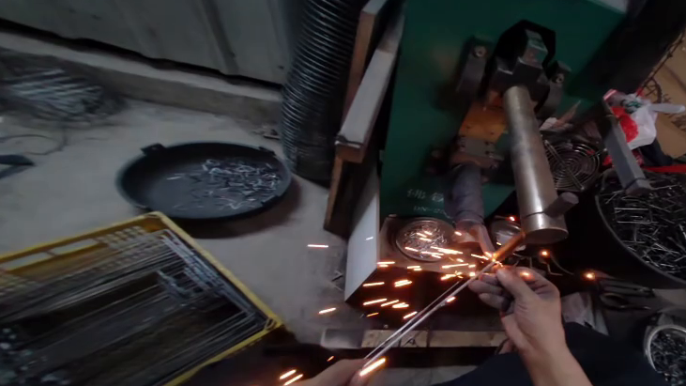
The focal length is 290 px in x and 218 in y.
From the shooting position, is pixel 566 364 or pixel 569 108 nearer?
pixel 566 364

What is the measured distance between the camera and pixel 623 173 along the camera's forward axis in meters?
0.302

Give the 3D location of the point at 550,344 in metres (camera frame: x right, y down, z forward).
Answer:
(0.189, 0.202, 0.228)

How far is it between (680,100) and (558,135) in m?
0.672

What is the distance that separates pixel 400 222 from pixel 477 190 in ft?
1.452

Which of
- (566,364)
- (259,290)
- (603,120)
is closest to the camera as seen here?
(566,364)

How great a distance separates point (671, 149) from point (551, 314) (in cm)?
102.8

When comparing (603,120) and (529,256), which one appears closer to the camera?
(603,120)

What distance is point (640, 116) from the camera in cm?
45.7

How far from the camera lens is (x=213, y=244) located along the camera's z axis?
1.261 m

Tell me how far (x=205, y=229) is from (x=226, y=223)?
62mm

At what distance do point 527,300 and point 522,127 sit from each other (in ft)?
0.857

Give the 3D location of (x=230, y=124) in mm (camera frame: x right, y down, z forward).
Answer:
(-371, -345, 1520)

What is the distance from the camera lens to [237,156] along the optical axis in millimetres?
1368

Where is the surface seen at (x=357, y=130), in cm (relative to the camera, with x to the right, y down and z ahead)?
(1.9, -8.9, 35.4)

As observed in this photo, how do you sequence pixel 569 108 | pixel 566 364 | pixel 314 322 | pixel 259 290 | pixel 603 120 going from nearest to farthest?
pixel 566 364 → pixel 603 120 → pixel 569 108 → pixel 314 322 → pixel 259 290

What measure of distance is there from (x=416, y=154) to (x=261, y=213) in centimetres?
74.4

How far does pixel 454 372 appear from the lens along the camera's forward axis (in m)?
0.748

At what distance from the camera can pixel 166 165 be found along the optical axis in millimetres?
1330

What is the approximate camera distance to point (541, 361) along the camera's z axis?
0.760 ft

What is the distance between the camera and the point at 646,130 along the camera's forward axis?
45.8 cm

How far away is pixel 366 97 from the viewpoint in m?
0.389

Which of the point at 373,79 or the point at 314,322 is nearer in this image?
the point at 373,79
